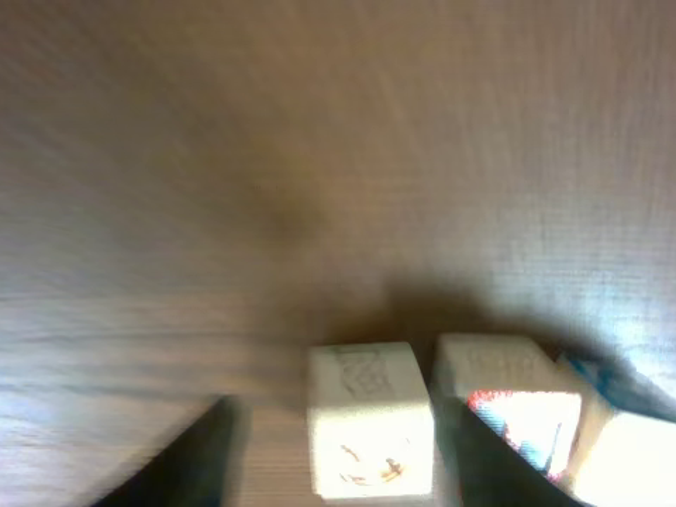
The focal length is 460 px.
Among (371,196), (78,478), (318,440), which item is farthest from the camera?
(78,478)

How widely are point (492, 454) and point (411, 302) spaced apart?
0.070 m

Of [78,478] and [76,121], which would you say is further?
[78,478]

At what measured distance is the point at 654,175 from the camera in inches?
5.04

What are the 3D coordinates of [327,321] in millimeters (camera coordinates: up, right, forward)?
(-20, -3, 137)

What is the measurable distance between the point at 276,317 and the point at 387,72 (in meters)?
0.075

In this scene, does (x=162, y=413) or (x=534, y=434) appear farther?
(x=162, y=413)

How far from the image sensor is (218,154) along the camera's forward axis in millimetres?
122

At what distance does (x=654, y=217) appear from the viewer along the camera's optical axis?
5.19 inches

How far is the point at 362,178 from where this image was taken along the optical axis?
0.125 metres

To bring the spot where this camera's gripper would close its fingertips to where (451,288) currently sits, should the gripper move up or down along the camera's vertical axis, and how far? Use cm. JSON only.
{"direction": "up", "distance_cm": 2.4}

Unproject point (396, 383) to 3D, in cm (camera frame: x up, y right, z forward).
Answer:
(-3.3, 1.5, 11.4)

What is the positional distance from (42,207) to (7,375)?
0.182ft

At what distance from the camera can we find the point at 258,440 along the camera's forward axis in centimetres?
14.9

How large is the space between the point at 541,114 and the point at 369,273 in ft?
0.209

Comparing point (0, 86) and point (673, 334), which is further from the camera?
point (673, 334)

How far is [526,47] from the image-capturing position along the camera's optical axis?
117 millimetres

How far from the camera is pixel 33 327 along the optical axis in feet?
0.440

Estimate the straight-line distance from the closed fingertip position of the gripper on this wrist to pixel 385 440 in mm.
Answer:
18

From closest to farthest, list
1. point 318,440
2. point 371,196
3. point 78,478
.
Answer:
point 318,440 → point 371,196 → point 78,478

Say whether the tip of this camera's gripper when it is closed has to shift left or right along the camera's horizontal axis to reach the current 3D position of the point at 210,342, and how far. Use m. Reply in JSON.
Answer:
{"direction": "left", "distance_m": 0.039}

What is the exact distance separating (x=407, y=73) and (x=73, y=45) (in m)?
0.084

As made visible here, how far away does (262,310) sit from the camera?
0.444ft

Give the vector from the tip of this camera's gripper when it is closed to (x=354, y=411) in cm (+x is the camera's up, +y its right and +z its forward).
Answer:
(-0.2, 0.4, 1.0)

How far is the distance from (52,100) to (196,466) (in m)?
0.101

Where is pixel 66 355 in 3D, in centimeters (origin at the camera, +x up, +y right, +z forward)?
(-3.1, -8.2, 13.7)

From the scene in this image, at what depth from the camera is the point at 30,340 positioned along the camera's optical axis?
5.32 inches
